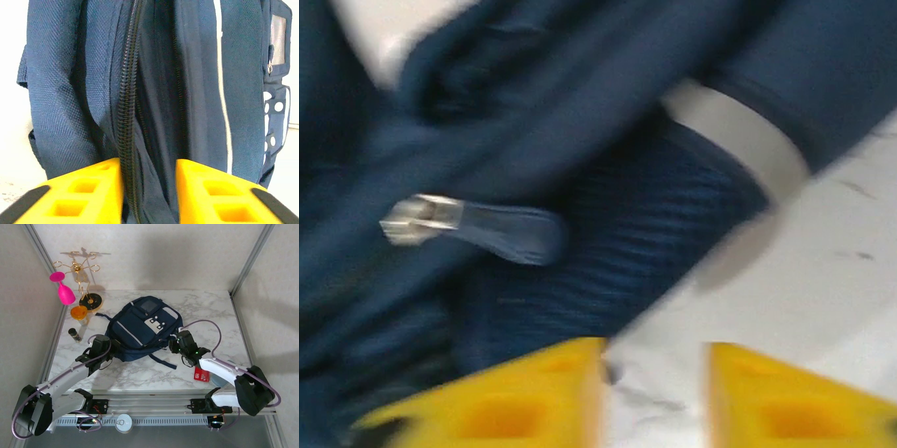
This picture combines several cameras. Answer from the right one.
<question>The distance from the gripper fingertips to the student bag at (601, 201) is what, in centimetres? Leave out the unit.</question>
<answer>4</answer>
